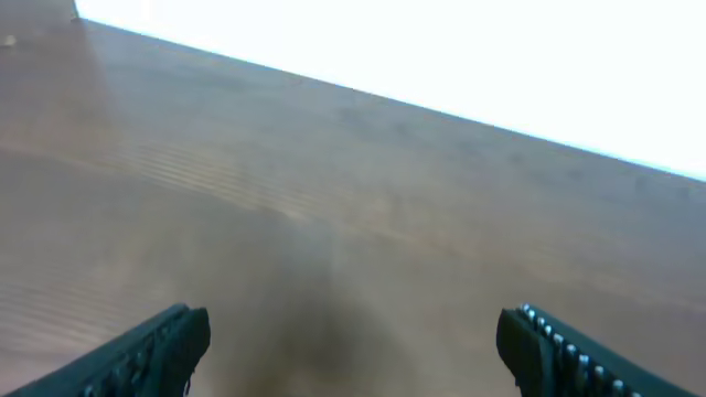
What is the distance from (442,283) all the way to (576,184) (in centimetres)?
35.1

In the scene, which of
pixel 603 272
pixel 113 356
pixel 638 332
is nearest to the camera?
pixel 113 356

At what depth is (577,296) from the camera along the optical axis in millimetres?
411

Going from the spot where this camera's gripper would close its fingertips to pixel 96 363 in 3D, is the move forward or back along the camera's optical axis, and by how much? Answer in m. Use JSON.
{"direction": "back", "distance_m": 0.032}

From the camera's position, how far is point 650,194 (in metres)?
0.61

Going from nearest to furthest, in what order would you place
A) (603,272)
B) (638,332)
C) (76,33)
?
(638,332) → (603,272) → (76,33)

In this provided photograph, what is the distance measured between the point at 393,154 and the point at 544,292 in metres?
0.26

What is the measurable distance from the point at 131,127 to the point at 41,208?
0.488 ft

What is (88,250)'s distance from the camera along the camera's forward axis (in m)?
0.32

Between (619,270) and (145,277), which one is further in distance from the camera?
(619,270)

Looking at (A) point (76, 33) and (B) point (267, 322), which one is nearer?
(B) point (267, 322)

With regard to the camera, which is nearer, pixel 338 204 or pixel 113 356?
pixel 113 356

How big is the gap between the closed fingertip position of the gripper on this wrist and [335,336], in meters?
0.24

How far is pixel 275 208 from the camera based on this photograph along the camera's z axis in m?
0.41

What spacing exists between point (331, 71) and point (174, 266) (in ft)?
1.48

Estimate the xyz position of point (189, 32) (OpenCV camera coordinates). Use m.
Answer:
(-0.296, -0.295, 0.630)

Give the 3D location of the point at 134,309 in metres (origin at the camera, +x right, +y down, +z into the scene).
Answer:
(-0.185, 0.092, 0.295)

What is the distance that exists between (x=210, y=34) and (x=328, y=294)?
0.53 metres

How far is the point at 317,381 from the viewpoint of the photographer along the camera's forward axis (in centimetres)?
28.7

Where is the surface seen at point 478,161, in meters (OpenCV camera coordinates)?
(0.192, -0.059, 0.564)

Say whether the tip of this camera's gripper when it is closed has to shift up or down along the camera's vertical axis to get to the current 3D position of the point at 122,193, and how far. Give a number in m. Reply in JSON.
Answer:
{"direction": "up", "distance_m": 0.040}

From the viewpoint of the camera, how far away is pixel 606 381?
0.06 meters

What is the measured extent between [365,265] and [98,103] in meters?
0.41

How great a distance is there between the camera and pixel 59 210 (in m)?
0.34

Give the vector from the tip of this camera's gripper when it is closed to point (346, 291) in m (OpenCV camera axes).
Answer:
(-0.008, 0.057, 0.255)

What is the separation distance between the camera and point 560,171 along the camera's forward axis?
1.962ft

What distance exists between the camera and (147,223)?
0.35 meters
